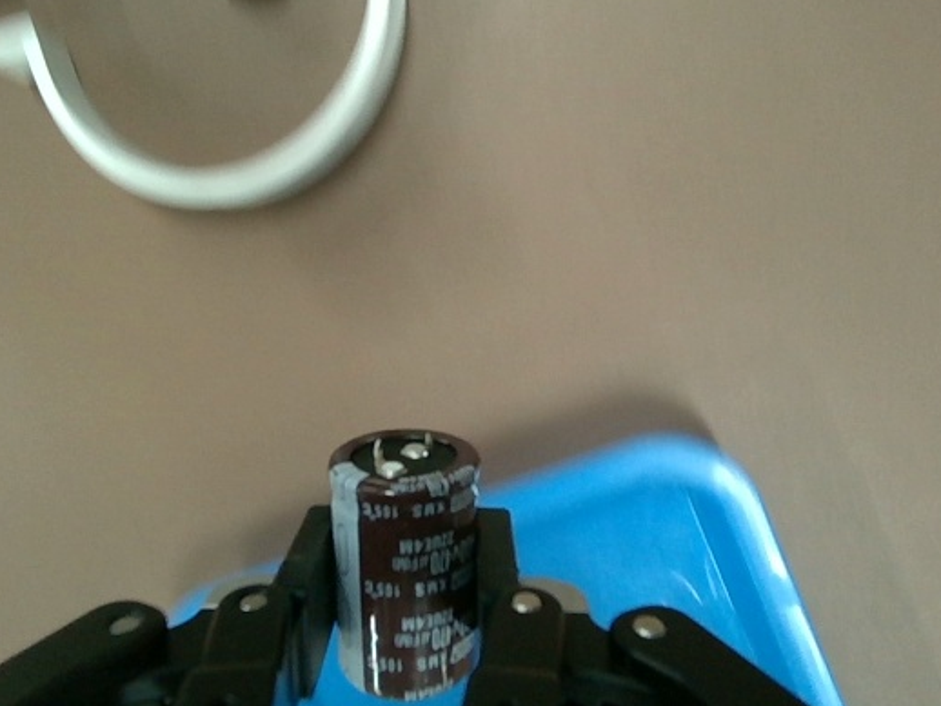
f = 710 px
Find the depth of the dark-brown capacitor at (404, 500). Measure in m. Estimated at 0.129 m.
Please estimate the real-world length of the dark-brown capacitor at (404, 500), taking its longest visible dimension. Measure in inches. I'd put the dark-brown capacitor at (404, 500) at 2.1 in.
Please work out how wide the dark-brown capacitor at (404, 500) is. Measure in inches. 1.1 in
